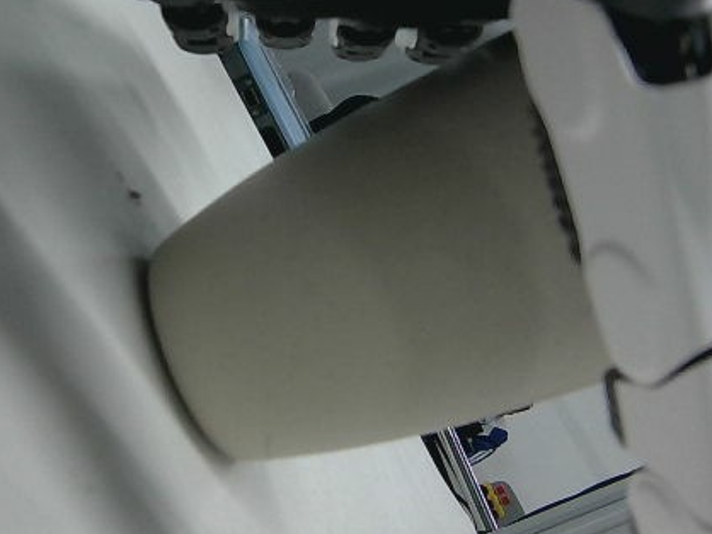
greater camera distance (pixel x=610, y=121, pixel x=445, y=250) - pixel x=445, y=250
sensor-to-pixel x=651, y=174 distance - 80 mm
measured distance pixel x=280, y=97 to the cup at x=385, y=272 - 522 mm
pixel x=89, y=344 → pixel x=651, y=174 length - 94 mm
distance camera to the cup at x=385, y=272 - 139 mm
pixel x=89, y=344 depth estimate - 132 mm
